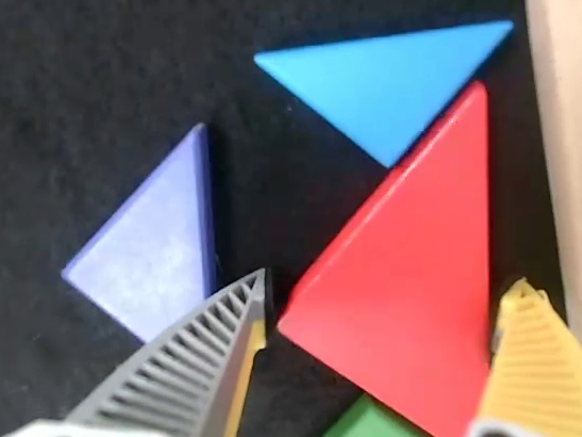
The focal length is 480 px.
Going straight from pixel (148, 240) to the red triangle at pixel (411, 312) covers 0.060 meters.
The image puts the red triangle at pixel (411, 312) at a depth of 0.108 meters.
The distance of pixel (325, 52) from pixel (101, 363) is about 0.096 meters.
Relative to the camera, pixel (101, 363) sits at a depth of 0.128 meters.
